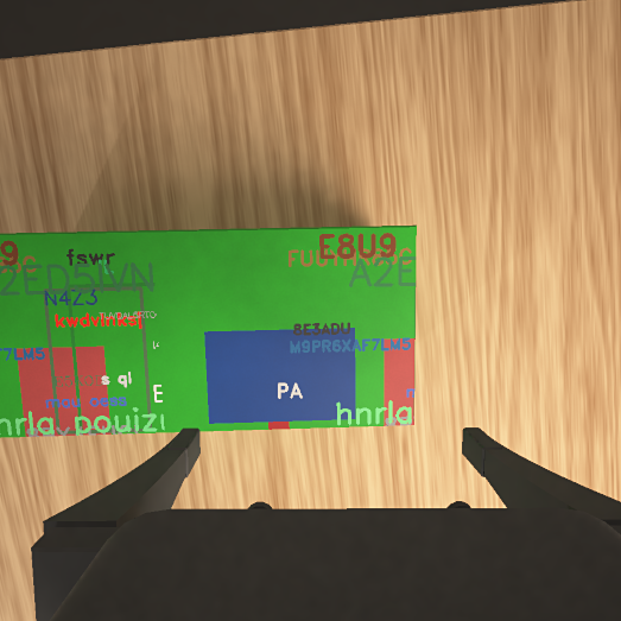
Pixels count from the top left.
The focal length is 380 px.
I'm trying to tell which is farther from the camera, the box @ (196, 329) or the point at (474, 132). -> point at (474, 132)
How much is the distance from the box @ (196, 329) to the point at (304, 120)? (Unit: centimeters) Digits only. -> 14.3
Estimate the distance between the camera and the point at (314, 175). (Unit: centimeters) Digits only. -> 22.8
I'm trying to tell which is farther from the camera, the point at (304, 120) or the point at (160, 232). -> point at (304, 120)
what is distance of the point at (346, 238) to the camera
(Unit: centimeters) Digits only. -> 16.1
